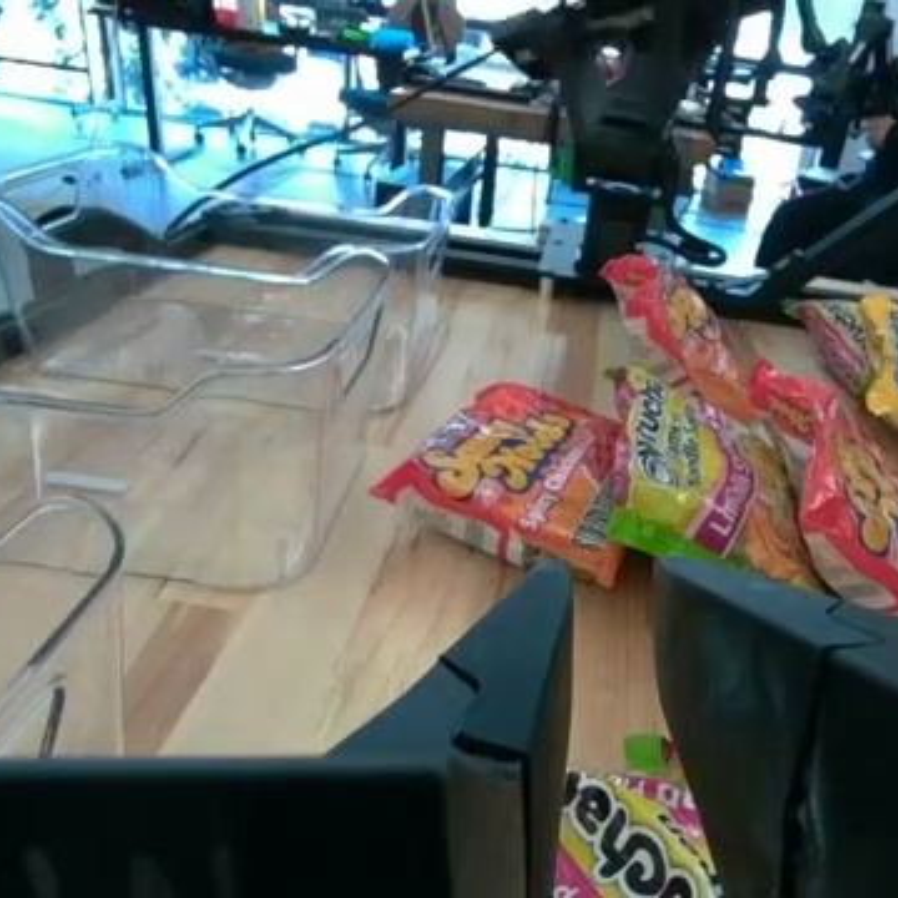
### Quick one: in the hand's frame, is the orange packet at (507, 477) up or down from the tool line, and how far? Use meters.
Down 0.086 m.

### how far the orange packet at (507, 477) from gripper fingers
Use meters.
~0.278 m.

